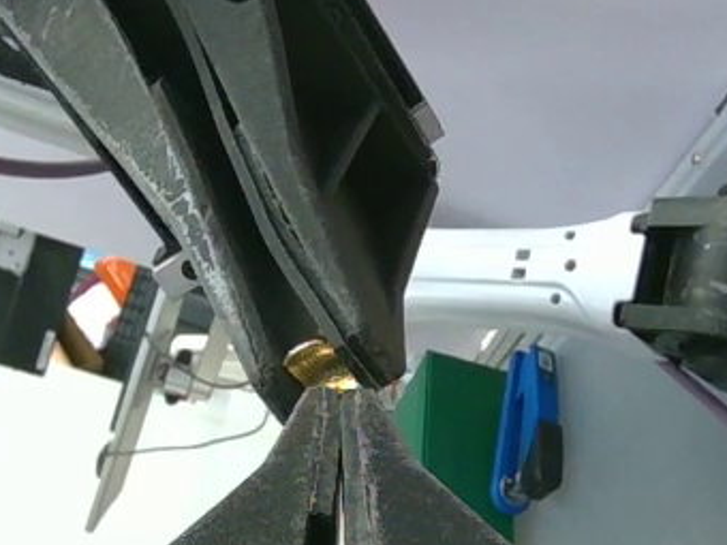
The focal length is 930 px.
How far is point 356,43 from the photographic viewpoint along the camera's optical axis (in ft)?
0.669

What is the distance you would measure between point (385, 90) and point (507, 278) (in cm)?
29.0

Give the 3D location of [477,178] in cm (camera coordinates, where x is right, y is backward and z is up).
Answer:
(9.5, -78.3, 7.8)

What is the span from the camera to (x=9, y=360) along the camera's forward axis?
1.211m

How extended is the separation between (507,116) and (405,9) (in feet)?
0.401

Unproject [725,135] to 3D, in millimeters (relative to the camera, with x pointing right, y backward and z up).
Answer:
(273, -706, 103)

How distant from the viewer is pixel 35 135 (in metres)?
0.742

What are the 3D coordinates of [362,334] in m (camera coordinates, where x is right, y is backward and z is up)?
(0.000, -0.150, -0.010)

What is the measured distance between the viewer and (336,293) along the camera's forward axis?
152mm

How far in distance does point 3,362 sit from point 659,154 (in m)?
0.871

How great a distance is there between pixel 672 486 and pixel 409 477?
1.867ft

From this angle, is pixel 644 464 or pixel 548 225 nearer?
pixel 644 464

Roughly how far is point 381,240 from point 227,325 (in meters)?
0.047

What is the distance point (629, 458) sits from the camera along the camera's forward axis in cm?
68.3

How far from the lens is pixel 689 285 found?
420 millimetres

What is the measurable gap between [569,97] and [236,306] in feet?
2.004

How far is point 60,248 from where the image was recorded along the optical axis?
3.936 feet

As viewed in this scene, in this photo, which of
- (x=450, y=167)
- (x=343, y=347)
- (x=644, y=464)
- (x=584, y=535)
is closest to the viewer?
(x=343, y=347)

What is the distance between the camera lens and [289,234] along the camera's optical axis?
0.516 ft

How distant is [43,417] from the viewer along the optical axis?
312.1 cm

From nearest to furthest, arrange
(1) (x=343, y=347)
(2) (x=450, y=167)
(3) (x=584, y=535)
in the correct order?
(1) (x=343, y=347)
(3) (x=584, y=535)
(2) (x=450, y=167)

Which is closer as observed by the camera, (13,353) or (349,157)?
(349,157)

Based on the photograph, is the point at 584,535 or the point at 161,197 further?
the point at 584,535
